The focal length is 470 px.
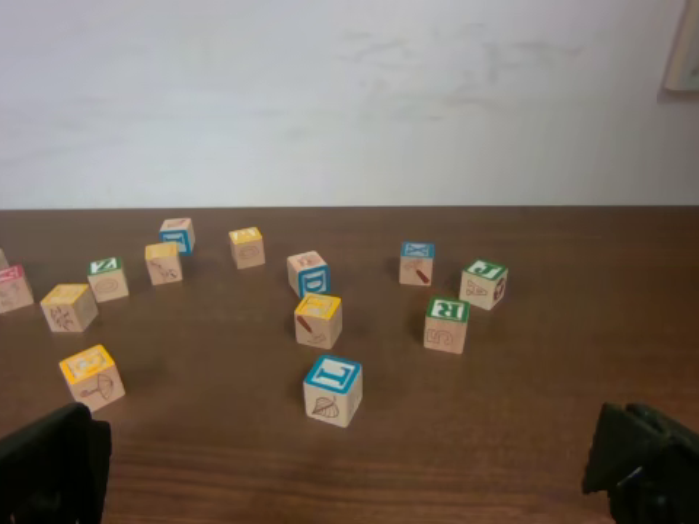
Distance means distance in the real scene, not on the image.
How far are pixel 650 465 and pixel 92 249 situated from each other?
0.59 meters

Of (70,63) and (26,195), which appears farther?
(26,195)

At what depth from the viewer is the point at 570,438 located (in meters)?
0.31

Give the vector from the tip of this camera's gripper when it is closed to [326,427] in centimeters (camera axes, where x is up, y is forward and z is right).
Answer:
(-7.7, 22.5, -1.1)

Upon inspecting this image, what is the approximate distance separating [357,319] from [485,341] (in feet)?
0.36

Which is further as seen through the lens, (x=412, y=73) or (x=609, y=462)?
(x=412, y=73)

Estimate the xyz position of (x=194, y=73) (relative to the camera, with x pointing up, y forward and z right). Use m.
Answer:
(0.229, 0.563, -0.189)

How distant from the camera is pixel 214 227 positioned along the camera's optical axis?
59.6 centimetres

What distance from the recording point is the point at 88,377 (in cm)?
32.0

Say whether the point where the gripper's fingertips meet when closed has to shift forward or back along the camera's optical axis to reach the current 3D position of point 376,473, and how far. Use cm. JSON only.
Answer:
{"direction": "forward", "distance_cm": 19.4}

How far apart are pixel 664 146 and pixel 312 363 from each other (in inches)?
20.72

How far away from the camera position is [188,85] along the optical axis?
56.9 centimetres

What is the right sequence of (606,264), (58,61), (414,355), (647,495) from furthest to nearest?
(58,61) > (606,264) > (414,355) > (647,495)

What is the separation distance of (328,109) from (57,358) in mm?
400

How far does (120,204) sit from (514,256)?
525mm

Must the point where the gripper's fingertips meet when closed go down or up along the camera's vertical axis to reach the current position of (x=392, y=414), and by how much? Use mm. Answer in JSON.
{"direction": "down", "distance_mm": 71}

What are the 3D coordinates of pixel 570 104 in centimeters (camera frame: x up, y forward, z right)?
(19.0, 57.6, 26.4)

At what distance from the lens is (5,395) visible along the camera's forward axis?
13.53 inches

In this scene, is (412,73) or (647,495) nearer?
(647,495)

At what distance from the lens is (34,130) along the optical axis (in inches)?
23.61

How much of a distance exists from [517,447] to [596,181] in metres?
0.44

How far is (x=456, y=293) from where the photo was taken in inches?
18.21

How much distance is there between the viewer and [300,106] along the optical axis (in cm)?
58.2

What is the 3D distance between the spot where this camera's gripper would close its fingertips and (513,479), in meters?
0.24

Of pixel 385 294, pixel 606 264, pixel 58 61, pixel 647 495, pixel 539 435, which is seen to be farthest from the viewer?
pixel 58 61

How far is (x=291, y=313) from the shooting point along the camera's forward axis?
1.425ft

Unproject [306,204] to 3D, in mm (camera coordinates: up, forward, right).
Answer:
(79, 647, -60)
